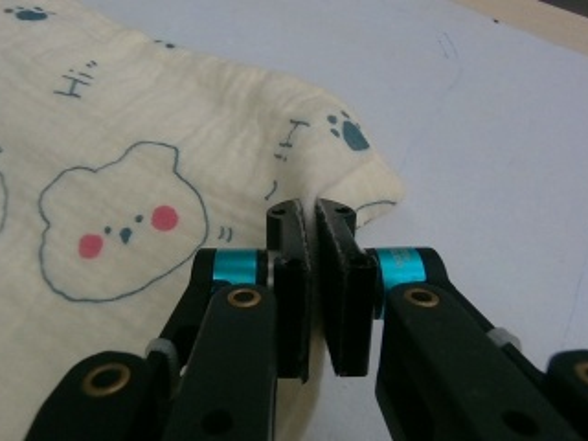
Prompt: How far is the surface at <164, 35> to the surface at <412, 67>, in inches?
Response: approximately 4.8 in

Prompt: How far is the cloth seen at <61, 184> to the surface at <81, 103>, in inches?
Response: approximately 1.6 in

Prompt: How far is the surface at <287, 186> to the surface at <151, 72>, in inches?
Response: approximately 3.4 in

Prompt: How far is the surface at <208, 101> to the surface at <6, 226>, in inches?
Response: approximately 3.4 in

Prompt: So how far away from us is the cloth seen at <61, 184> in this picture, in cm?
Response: approximately 12.4 cm

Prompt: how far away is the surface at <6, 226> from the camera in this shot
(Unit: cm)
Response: approximately 13.3 cm

